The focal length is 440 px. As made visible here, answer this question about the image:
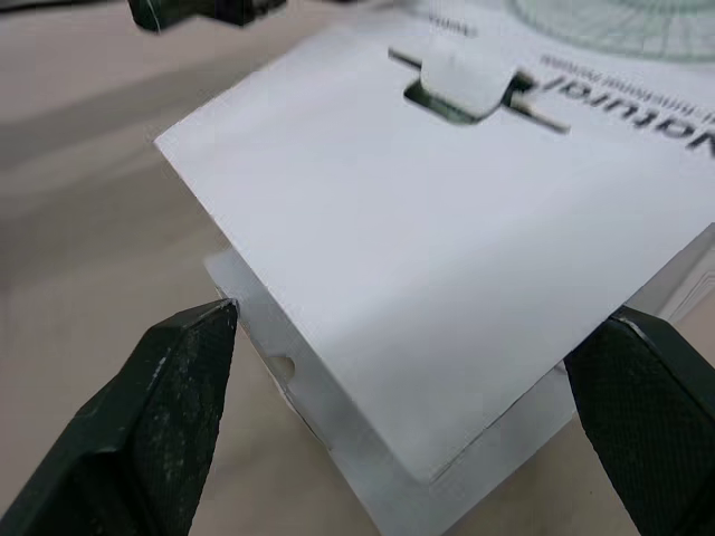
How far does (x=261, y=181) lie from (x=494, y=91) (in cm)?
7.0

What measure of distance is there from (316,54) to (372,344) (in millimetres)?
120

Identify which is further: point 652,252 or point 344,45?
point 344,45

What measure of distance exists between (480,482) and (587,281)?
0.253 ft

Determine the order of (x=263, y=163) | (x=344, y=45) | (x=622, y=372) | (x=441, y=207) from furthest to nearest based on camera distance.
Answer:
(x=344, y=45)
(x=263, y=163)
(x=441, y=207)
(x=622, y=372)

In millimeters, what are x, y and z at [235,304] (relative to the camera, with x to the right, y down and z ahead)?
(-30, 9, 106)

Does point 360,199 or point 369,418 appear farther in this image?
point 360,199

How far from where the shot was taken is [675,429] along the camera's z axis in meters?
0.063

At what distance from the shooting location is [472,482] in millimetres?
129

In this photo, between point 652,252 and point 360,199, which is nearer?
point 652,252

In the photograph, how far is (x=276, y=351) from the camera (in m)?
0.168

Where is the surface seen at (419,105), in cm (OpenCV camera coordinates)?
(1.9, -4.9, 13.0)

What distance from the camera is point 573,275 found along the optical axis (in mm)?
85

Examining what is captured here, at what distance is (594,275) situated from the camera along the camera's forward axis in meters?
0.084

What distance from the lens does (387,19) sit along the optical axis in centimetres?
16.3

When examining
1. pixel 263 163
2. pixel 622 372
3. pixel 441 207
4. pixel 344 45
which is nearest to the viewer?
pixel 622 372

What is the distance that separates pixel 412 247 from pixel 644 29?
111 millimetres

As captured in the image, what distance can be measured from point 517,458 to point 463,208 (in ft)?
0.263

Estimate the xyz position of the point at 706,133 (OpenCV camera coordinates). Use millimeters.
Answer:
(84, -32, 102)

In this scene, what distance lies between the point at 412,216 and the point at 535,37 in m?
0.085

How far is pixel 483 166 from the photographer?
11.0cm

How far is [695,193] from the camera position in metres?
0.091

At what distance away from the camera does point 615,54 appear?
128 mm
